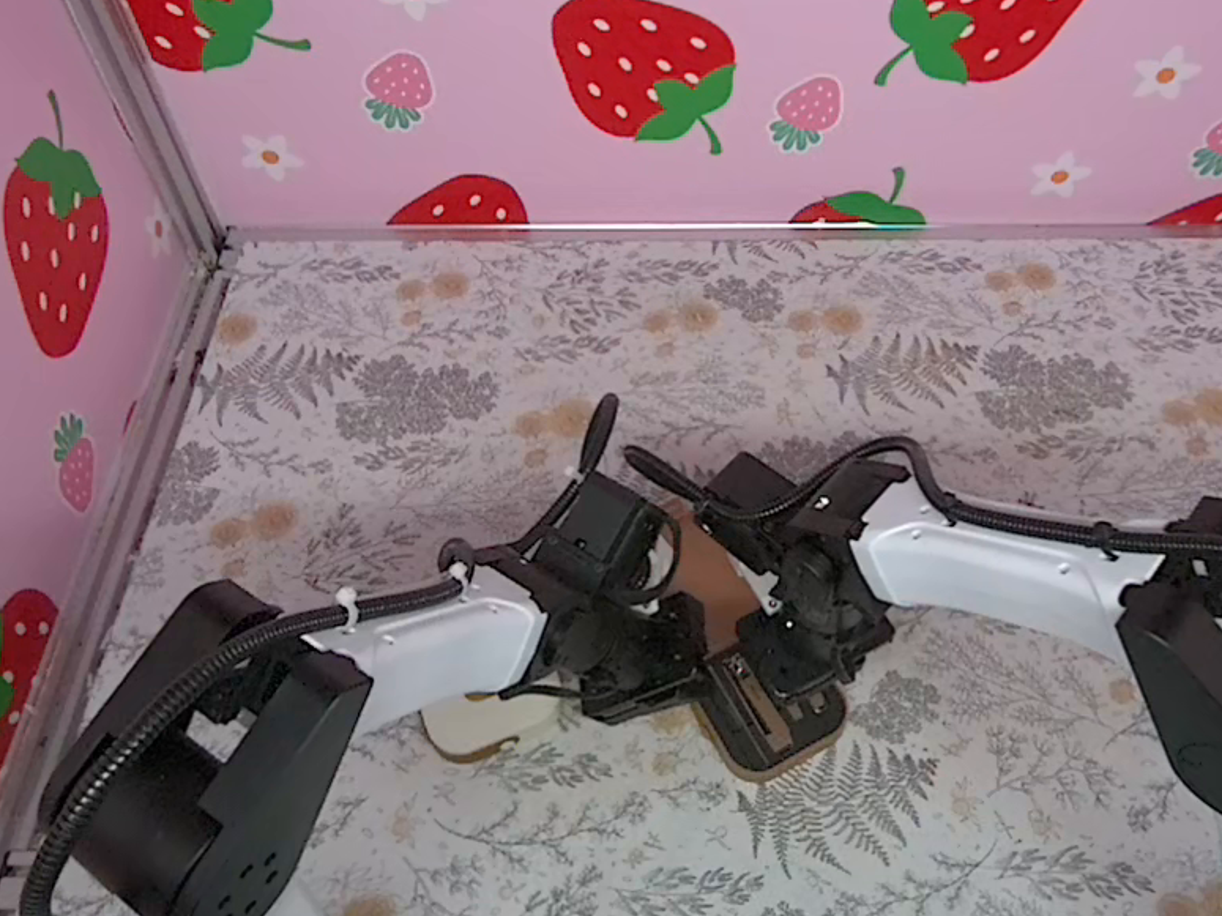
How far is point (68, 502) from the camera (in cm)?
100.9
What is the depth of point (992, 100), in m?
1.141
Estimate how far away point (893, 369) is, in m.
1.124
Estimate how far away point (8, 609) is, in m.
0.922
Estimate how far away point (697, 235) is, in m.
1.223
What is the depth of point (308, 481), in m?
1.040
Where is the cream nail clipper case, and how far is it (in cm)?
(469, 726), 87.4 cm
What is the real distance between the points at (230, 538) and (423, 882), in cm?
34.8
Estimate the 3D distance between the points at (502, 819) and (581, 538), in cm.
25.7
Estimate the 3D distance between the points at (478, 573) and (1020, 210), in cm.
81.0
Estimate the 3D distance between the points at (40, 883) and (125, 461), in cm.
77.3
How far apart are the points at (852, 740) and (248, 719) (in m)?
0.515
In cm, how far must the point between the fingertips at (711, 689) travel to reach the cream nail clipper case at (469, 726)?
18.7
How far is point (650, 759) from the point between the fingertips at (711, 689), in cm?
7.0
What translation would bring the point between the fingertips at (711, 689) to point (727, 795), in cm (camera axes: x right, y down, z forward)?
1.1, 6.8, -3.7
